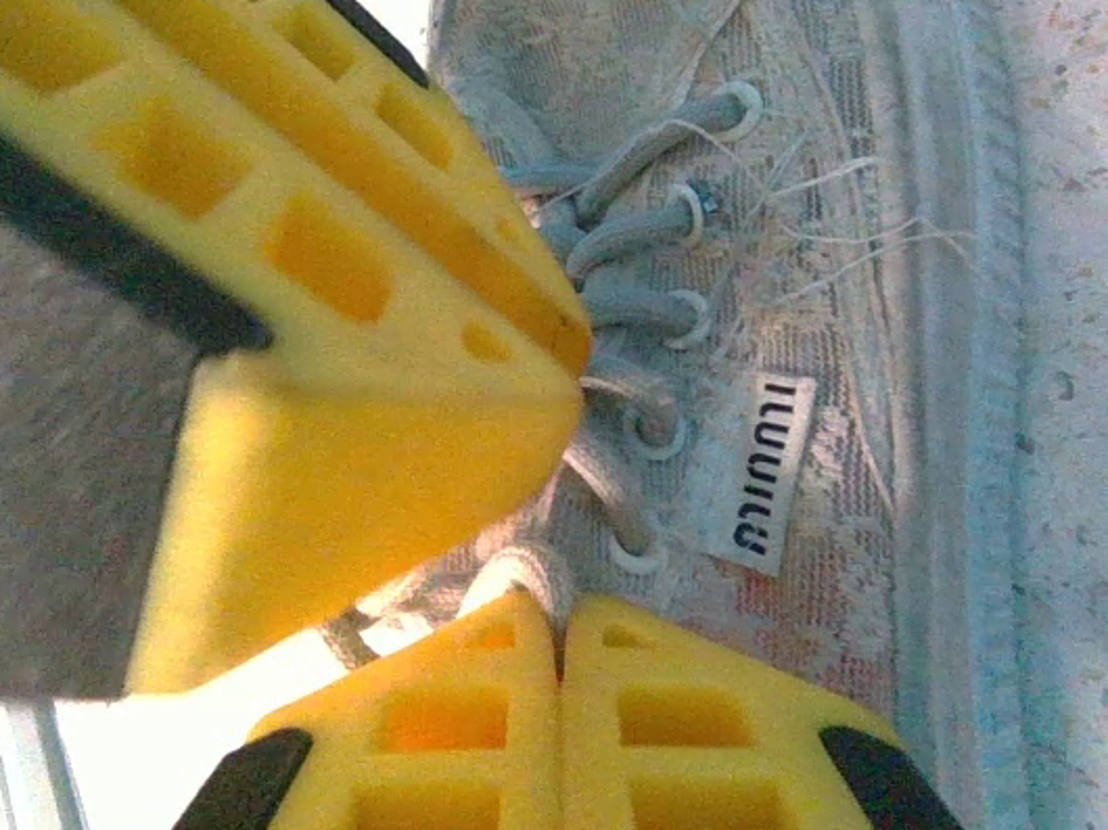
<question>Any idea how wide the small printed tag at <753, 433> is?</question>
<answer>14 mm</answer>
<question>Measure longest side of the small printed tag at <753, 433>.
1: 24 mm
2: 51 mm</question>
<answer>1: 24 mm</answer>
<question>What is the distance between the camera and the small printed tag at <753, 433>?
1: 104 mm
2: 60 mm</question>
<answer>1: 104 mm</answer>
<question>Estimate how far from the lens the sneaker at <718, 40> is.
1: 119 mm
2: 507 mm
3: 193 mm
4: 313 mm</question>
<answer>1: 119 mm</answer>
